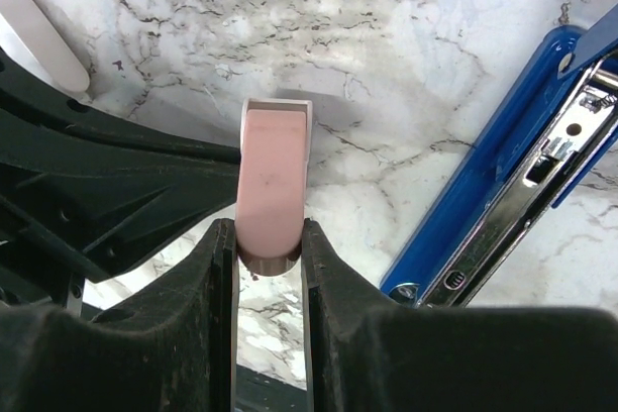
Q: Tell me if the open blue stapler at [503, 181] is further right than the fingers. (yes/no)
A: yes
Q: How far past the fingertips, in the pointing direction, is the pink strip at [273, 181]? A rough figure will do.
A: About 1 centimetre, forward only.
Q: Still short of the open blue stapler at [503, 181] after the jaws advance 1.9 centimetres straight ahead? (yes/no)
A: no
